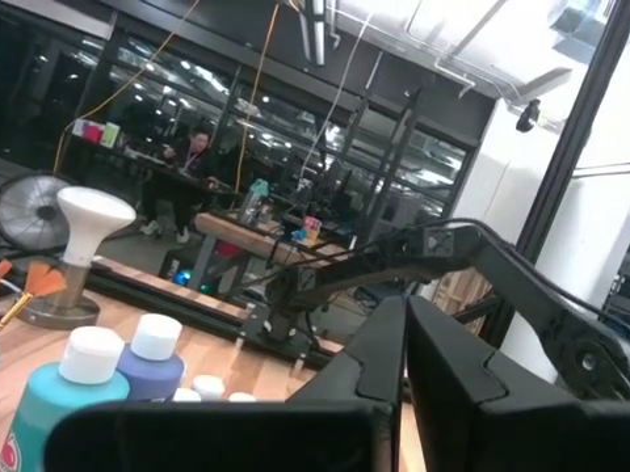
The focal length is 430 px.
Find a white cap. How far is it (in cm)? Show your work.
Position in the image: (96, 342)
Edges: (81, 383), (101, 327)
Size in the image = sqrt((101 - 81)**2 + (383 - 327)**2) = 59 px
True size ~ 3.3 cm
Distance from the camera = focal length * true size / size in the image = 430 * 3.3 / 59 = 24.1 cm
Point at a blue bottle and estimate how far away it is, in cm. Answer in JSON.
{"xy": [78, 382], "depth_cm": 24.4}
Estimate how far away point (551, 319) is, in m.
0.396
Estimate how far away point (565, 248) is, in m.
3.604
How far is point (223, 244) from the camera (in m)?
2.140
